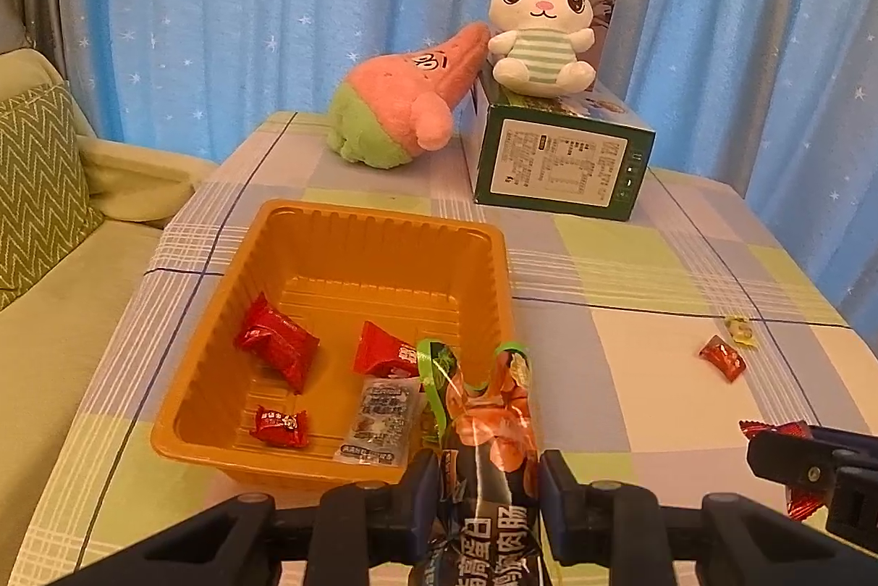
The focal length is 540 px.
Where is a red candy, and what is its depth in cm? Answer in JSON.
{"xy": [270, 334], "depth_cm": 35.9}
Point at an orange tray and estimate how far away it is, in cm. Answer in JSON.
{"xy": [334, 269], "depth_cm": 47.2}
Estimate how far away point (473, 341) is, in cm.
42.3
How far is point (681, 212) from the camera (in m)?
0.746
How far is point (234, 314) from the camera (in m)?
0.349
